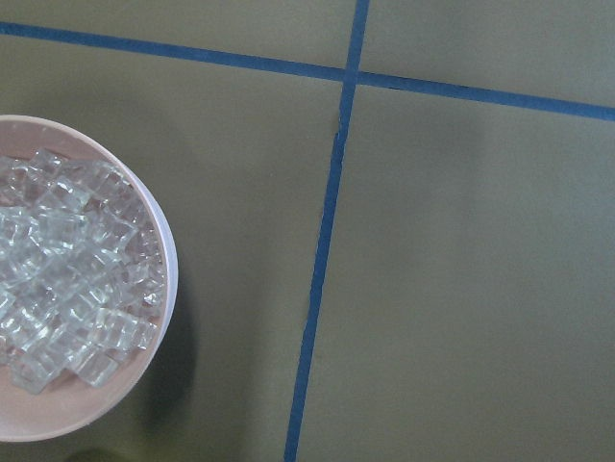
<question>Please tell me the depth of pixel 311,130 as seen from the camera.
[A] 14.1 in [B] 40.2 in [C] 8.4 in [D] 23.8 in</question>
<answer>A</answer>
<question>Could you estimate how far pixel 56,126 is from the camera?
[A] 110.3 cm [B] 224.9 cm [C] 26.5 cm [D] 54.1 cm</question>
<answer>C</answer>
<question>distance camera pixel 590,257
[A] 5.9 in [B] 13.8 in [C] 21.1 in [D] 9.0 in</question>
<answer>B</answer>
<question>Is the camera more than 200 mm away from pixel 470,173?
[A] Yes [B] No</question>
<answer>A</answer>
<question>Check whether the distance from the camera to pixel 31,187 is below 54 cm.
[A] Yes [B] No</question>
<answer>A</answer>
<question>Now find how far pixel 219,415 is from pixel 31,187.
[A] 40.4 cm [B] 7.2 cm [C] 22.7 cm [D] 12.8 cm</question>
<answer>C</answer>
